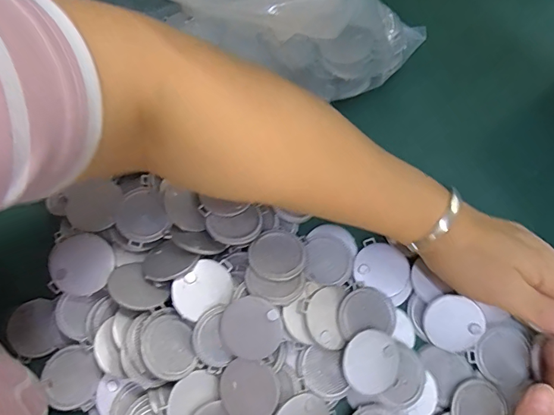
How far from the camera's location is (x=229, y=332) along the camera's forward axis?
0.275 metres

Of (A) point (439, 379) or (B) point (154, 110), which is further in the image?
(A) point (439, 379)

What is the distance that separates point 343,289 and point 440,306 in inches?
2.77

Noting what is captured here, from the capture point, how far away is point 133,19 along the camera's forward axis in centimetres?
18.4

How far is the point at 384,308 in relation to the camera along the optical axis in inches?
11.76

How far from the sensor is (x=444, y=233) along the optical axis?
0.258m

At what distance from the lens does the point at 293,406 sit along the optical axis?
26.1cm

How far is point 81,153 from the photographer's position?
0.172 metres

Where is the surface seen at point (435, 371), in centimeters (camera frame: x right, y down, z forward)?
(11.2, 11.6, 29.5)

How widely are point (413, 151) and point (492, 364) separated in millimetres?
168

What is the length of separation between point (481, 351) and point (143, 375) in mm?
232

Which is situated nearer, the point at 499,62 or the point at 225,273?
the point at 225,273

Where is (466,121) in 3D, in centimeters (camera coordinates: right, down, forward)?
(15.9, -7.2, 35.1)

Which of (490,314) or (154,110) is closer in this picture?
(154,110)

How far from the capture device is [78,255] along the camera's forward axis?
280 millimetres

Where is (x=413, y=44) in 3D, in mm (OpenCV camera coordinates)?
(119, -141, 362)

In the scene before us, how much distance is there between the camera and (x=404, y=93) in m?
0.345

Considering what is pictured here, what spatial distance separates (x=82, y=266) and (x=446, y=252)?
236mm

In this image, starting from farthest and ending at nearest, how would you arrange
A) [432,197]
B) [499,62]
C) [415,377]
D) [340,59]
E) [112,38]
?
[499,62], [340,59], [415,377], [432,197], [112,38]

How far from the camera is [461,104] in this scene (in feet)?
1.169

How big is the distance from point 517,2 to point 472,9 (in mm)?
42

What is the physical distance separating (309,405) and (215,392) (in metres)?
0.062

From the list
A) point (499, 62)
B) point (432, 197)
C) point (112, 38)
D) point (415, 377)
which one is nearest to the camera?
point (112, 38)
